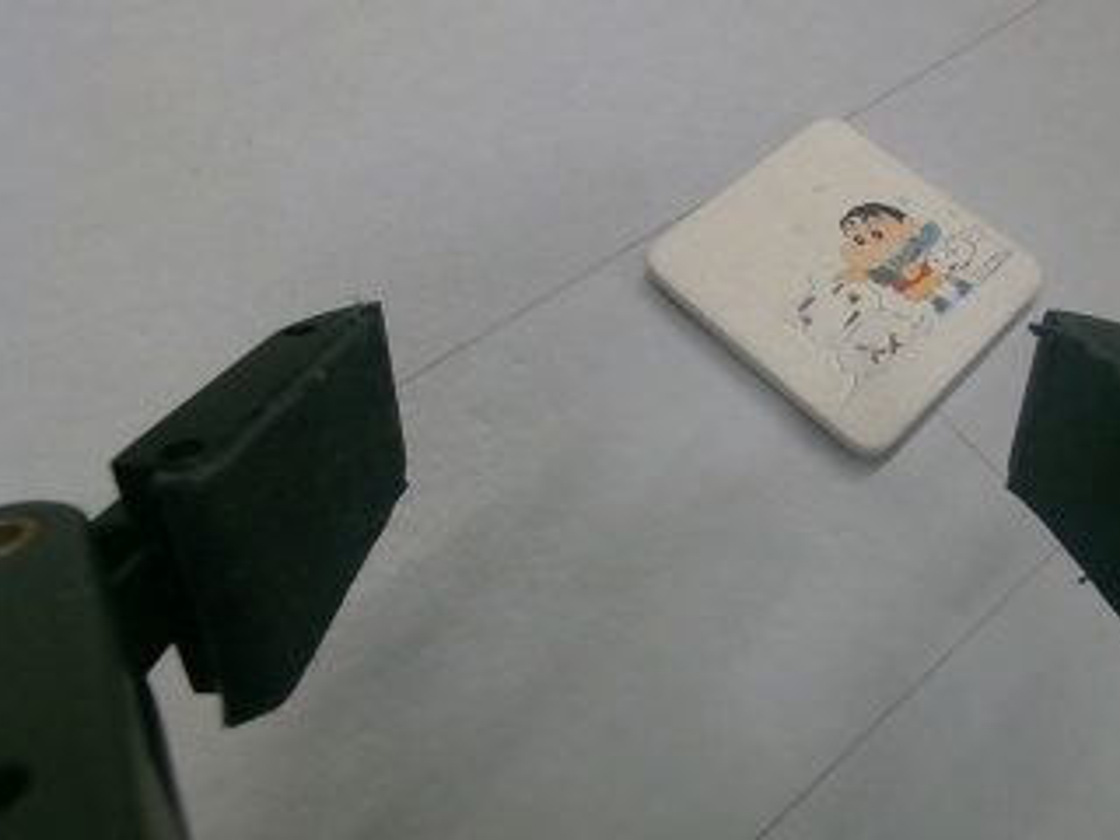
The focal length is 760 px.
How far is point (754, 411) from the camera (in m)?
0.14
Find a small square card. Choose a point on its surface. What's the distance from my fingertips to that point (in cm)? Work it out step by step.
Where the fingertips would meet: pixel (691, 387), depth ≈ 10.8 cm
Small square card: pixel (855, 285), depth ≈ 14.2 cm
Forward = object depth − fingertip depth = 14.2 − 10.8 = 3.4 cm
Right of the fingertips ≈ 3.2 cm
Down from the fingertips ≈ -2.1 cm
Straight-line distance = √(forward² + right² + down²) = √(3.4² + 3.2² + (-2.1)²) = 5.1 cm
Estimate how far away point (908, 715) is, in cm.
11.4
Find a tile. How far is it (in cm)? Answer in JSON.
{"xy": [1062, 743], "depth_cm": 11.4}
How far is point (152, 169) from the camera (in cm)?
15.4
